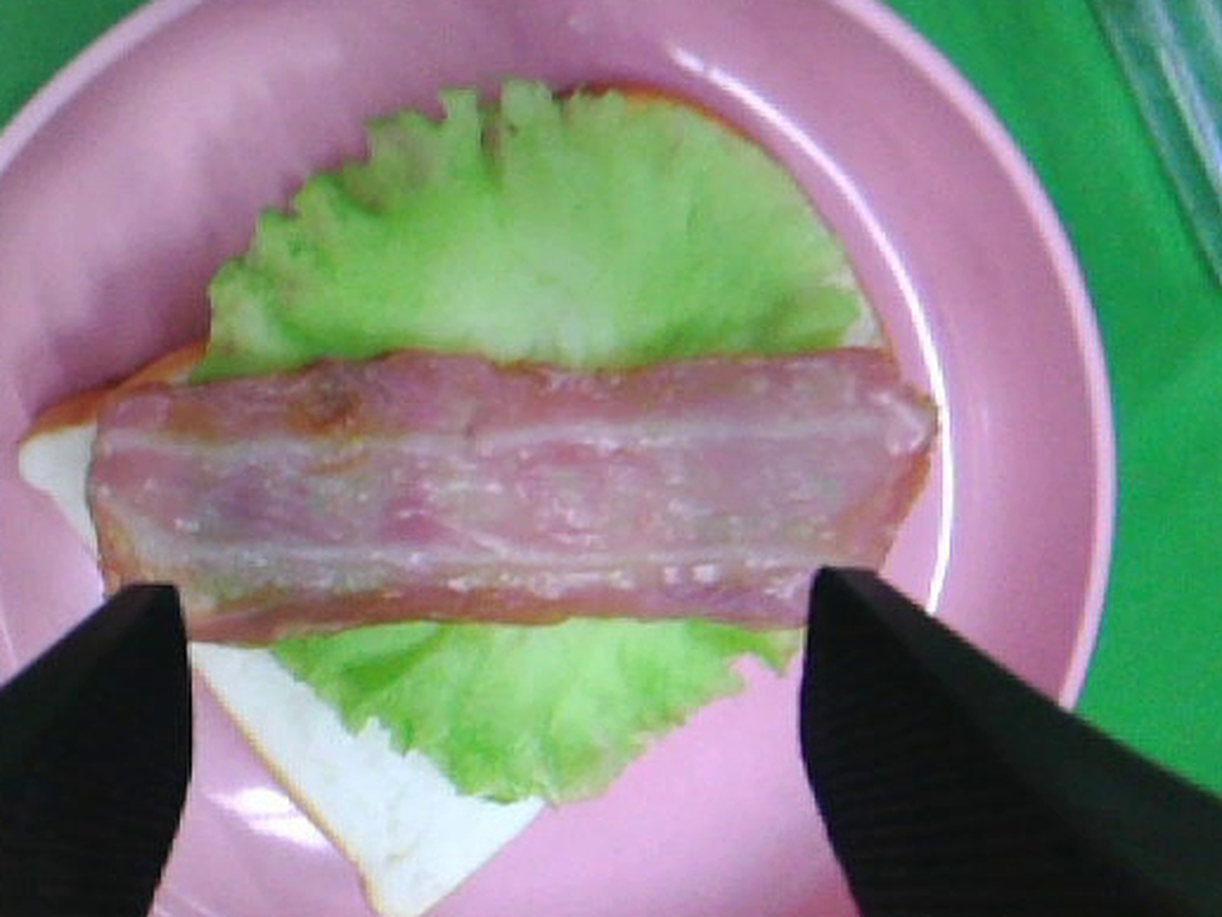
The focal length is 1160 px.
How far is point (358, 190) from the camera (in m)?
0.183
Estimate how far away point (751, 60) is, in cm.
19.7
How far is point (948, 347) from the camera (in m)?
0.217
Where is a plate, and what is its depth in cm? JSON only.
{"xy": [72, 254], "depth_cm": 19.1}
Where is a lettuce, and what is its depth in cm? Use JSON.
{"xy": [593, 226], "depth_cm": 18.8}
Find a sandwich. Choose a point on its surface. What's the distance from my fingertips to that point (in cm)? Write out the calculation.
Where the fingertips would meet: at (488, 658), depth ~ 12.1 cm
Sandwich: at (519, 439), depth ~ 18.7 cm
Ahead = object depth - fingertip depth = 18.7 - 12.1 = 6.6 cm
Right of the fingertips ~ 0.5 cm
Down from the fingertips ~ -1.7 cm
Distance = sqrt(ahead**2 + right**2 + down**2) = sqrt(6.6**2 + 0.5**2 + (-1.7)**2) = 6.8 cm
